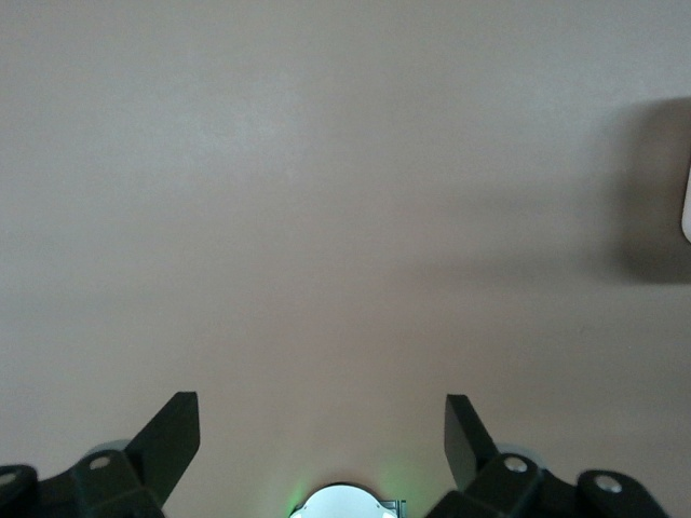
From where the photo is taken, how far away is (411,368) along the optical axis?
2.041 ft

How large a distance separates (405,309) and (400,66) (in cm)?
32.9

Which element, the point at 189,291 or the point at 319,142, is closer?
the point at 319,142

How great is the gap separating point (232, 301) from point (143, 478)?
1.687 ft

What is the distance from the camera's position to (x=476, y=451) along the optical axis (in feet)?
0.375

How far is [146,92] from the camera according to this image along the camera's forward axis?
0.562 m

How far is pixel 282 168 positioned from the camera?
57.3 cm

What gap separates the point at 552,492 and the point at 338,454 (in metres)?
0.613

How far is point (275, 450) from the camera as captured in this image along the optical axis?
26.10 inches

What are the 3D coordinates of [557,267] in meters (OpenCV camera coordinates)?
(0.293, 0.005, 0.584)

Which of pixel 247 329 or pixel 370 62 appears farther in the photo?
pixel 247 329

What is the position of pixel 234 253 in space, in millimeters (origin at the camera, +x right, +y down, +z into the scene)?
(-164, -15, 601)

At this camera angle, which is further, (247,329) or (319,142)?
(247,329)

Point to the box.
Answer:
(687, 205)

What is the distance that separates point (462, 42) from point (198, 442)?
1.830 feet

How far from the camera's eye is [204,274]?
61.0cm

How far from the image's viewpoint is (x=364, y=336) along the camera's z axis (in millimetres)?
616

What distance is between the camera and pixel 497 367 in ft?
2.018
